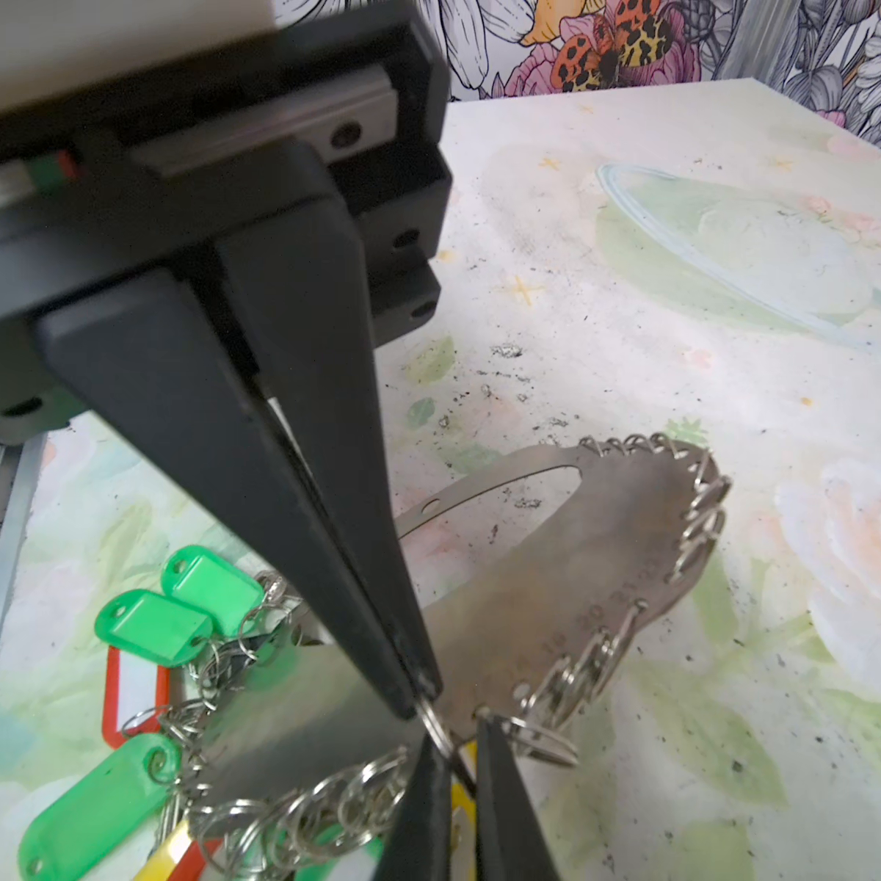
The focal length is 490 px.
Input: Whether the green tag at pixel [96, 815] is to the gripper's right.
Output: No
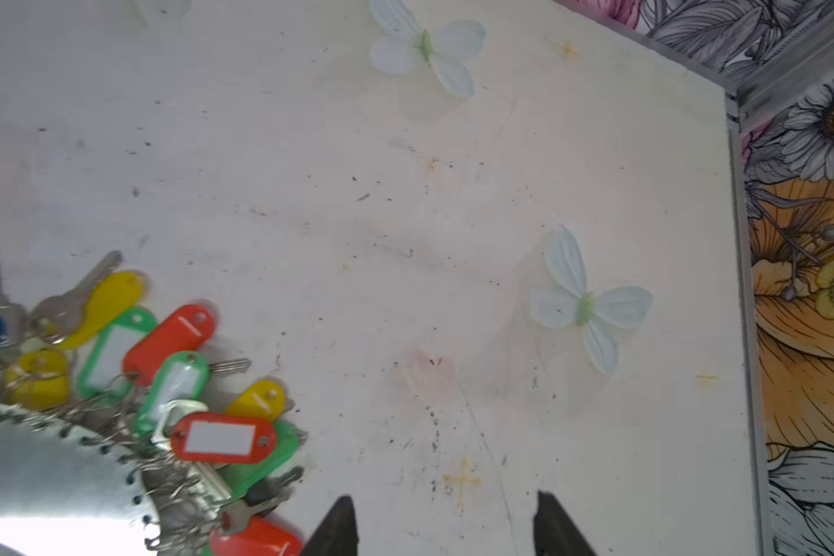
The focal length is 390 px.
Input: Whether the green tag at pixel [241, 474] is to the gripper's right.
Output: No
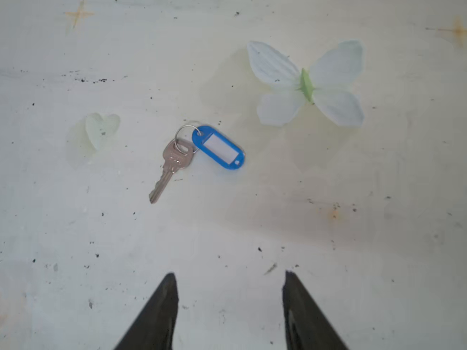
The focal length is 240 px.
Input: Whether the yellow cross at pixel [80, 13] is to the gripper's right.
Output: No
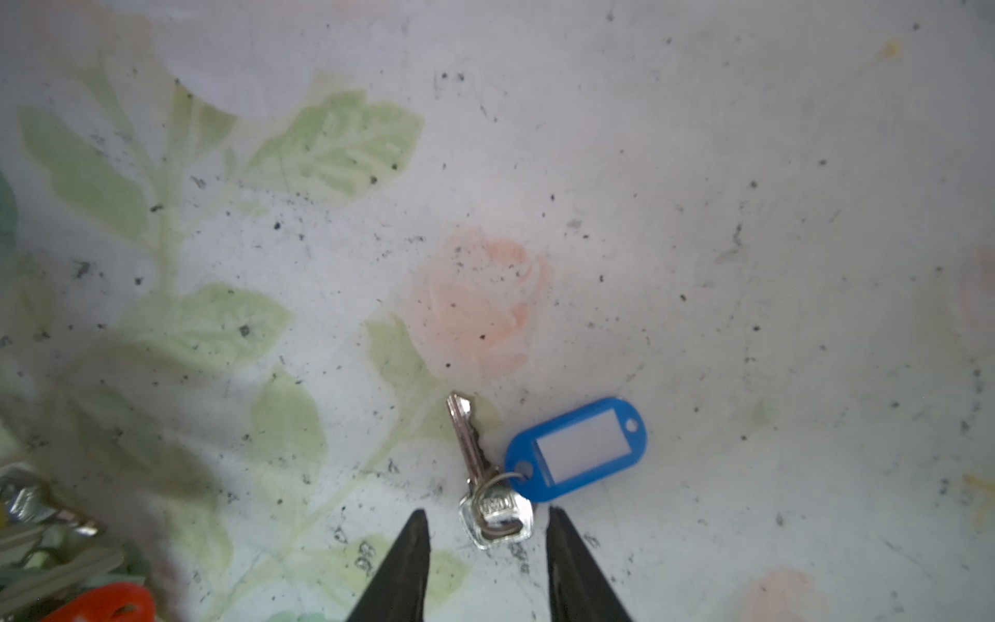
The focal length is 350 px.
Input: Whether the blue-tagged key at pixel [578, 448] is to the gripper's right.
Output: Yes
